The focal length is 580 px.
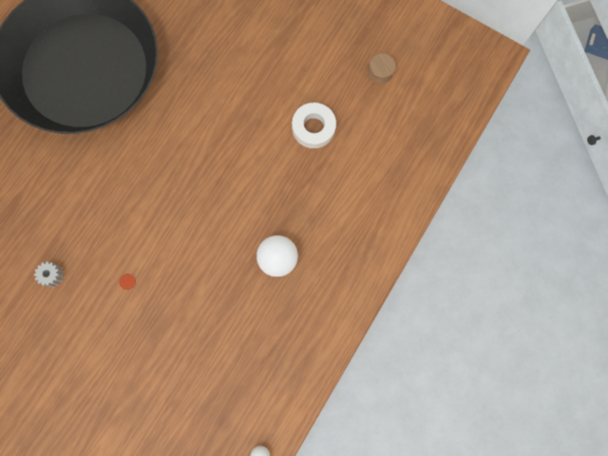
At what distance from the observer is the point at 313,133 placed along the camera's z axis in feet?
2.792

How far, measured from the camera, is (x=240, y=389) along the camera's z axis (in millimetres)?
792

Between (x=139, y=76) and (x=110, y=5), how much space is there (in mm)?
118

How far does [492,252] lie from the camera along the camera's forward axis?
1.541 metres

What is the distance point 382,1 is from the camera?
0.920 m

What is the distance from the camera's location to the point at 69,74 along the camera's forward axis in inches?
34.51

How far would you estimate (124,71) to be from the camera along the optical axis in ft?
2.886

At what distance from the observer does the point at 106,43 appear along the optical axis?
0.889m

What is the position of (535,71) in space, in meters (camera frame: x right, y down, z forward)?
(0.659, -0.445, 1.652)

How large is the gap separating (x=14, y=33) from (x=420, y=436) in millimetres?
1225

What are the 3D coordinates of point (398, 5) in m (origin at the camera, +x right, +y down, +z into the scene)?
(0.150, -0.353, 0.919)

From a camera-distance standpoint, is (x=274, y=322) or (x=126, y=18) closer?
(x=274, y=322)

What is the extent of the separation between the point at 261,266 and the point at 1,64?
486mm

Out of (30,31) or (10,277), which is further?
(30,31)

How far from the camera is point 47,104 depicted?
34.08 inches

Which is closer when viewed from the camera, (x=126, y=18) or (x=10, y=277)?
(x=10, y=277)

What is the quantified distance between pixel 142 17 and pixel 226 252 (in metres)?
0.372
